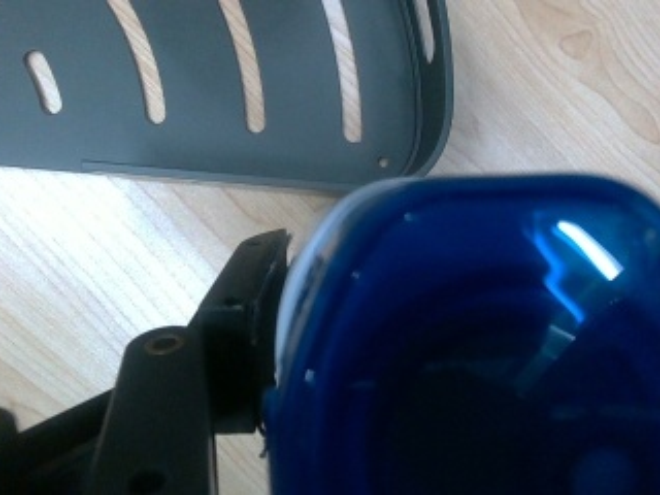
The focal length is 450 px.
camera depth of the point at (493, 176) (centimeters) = 12.4
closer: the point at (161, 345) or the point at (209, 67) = point at (161, 345)
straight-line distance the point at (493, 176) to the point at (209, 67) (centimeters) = 12.3
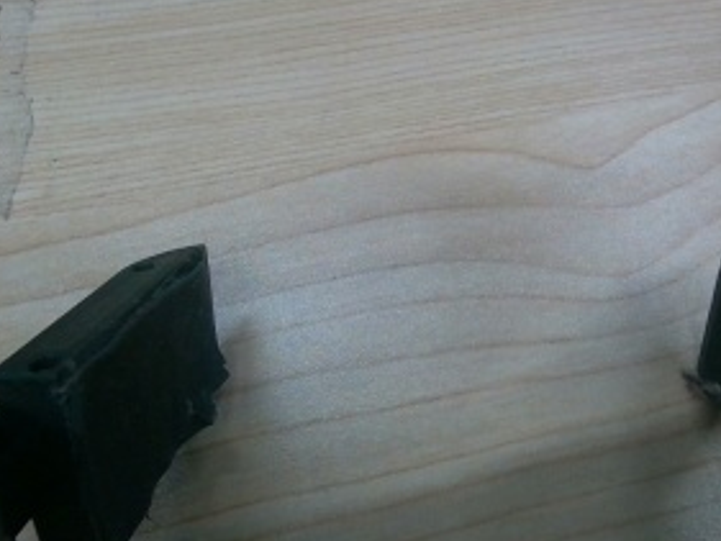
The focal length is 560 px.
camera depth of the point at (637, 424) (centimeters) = 9.2
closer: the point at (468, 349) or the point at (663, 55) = point at (468, 349)
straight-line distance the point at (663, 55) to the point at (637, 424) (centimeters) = 8.8
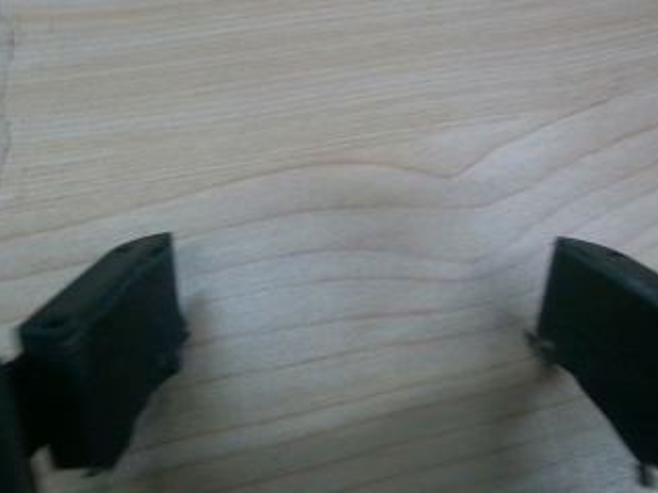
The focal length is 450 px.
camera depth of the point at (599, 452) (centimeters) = 9.2
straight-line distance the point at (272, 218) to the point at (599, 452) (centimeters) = 8.8
